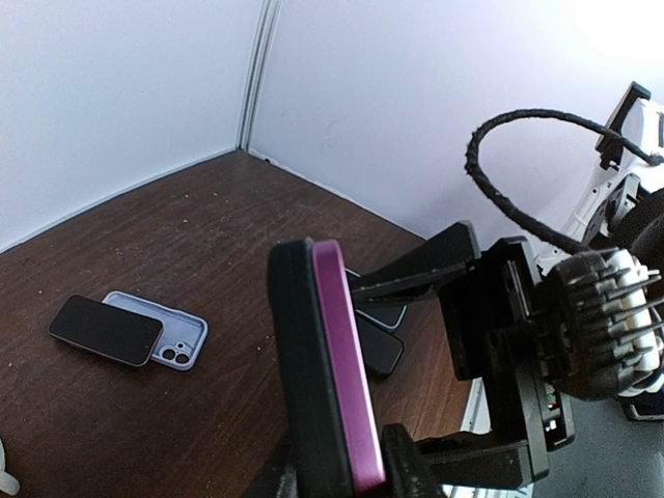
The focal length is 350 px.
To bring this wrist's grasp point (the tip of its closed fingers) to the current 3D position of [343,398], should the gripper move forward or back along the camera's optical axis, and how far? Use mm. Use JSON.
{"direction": "back", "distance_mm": 22}

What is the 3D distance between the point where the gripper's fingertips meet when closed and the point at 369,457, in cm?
2.9

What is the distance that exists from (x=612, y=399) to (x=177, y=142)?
1.051m

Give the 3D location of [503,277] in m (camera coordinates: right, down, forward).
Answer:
(0.075, 0.008, 0.149)

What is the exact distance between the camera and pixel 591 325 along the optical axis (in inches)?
2.63

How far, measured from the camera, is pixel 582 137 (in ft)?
1.792

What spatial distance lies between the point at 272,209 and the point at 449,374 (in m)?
0.447

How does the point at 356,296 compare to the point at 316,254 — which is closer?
the point at 316,254

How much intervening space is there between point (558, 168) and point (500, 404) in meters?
0.645

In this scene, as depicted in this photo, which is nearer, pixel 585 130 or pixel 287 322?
pixel 287 322

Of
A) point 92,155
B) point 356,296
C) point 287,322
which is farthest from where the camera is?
point 92,155

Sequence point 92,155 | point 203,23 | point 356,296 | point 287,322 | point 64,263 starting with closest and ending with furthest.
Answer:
point 287,322 → point 356,296 → point 64,263 → point 92,155 → point 203,23

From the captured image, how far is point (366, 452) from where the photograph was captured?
0.218 ft

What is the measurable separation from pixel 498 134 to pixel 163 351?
69.2 cm

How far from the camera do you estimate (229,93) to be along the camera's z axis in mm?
767

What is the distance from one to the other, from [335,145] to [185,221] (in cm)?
41.2

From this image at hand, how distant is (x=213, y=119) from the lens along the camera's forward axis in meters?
0.760

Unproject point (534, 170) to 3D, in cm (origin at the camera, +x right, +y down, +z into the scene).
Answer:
(39.8, -18.3, 62.5)

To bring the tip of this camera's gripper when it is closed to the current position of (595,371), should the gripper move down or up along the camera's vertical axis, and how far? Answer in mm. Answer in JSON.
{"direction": "up", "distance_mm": 26}

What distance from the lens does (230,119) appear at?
817 mm

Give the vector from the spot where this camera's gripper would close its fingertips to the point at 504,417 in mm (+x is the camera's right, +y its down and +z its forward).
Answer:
(70, 16, 37)

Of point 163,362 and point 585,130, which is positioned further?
point 585,130

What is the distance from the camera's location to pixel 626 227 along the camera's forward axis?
0.180 m

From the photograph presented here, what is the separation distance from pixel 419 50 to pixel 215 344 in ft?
2.175

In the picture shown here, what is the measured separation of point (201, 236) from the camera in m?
0.555

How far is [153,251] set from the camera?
1.622 ft

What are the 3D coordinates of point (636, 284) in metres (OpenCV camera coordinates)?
(0.070, 0.006, 0.062)
